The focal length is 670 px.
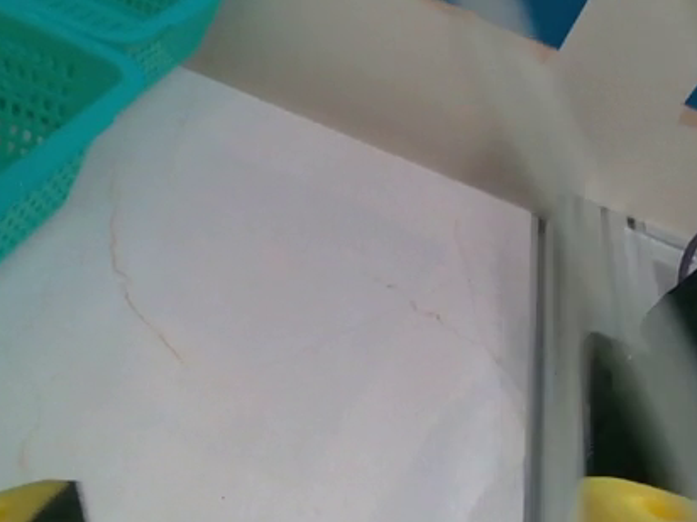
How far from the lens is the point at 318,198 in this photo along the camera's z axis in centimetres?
54.4

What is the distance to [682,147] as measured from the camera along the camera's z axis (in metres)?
0.64

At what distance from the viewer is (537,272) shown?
22.58 inches

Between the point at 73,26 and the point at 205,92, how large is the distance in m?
0.20

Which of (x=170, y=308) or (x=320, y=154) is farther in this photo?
(x=320, y=154)

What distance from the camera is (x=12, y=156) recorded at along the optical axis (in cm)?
43.7

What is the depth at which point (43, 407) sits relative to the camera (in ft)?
1.10

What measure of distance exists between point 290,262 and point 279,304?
4.3cm

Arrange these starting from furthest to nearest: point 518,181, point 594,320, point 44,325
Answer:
point 518,181, point 594,320, point 44,325

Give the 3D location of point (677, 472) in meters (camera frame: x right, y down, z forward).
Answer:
(0.196, 0.126, 0.404)

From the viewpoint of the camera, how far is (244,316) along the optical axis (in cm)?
42.7

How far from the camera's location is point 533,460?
1.386ft

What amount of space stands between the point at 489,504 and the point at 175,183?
0.31m

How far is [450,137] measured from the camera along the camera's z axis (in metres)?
0.68

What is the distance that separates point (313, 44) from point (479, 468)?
440mm

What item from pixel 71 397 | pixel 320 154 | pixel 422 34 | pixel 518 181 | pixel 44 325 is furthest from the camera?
pixel 518 181

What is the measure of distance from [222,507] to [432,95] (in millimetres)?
462

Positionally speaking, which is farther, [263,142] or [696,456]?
[263,142]

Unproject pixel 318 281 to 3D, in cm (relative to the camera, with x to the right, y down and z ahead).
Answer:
(-2.1, 1.4, 47.4)

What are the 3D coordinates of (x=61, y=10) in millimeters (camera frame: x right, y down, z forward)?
(-273, -239, 619)

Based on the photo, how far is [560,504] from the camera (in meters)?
0.40

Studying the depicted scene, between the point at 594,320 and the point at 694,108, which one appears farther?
the point at 694,108

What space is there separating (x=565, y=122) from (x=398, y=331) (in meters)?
0.31
